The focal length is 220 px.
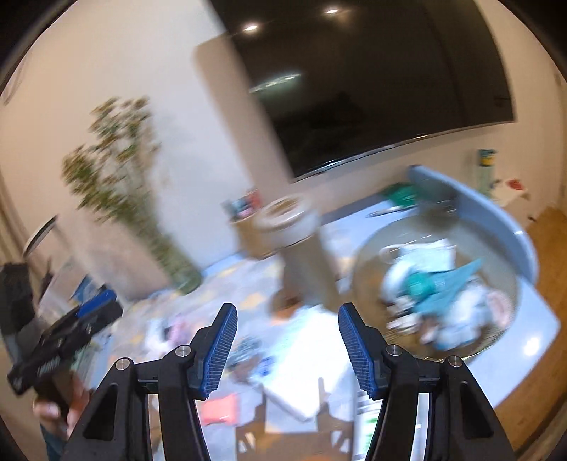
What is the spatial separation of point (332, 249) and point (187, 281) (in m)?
0.406

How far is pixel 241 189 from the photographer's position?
537 mm

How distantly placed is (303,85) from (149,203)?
1.481ft

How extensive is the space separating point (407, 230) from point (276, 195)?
1.116 feet

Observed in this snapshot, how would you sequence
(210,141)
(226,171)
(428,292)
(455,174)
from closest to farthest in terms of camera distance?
(428,292) → (210,141) → (226,171) → (455,174)

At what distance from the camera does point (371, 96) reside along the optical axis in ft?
1.156

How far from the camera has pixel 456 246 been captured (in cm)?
31.9

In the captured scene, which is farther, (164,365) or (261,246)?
(261,246)

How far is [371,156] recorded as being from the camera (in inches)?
20.91

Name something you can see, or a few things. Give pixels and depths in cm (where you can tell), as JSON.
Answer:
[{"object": "ribbed glass bowl", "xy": [510, 284]}, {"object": "white box", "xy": [308, 358], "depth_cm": 24.8}]

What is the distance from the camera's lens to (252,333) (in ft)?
1.254

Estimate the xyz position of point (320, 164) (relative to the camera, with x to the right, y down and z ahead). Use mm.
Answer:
(74, -183, 429)

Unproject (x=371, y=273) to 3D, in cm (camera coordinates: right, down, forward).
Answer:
(14.5, 3.7, 34.6)

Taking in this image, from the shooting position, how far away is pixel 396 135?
405mm

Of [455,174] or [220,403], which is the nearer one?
[220,403]

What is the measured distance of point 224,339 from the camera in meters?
0.091

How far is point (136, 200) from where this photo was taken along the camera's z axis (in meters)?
0.427

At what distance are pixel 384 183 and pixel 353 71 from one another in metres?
0.347
